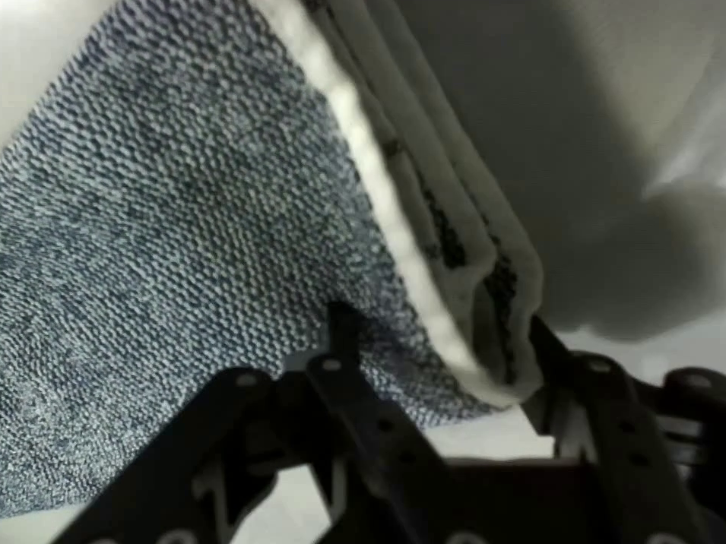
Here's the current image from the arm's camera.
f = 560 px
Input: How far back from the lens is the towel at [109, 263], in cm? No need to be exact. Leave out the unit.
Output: 19
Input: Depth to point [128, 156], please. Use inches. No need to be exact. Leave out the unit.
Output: 6
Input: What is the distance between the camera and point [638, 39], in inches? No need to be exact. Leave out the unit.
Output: 5
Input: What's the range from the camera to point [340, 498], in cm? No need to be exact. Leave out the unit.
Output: 11
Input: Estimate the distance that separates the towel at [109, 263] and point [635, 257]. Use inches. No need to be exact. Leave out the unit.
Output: 6
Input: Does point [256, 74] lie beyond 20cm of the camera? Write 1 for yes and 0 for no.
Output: 0
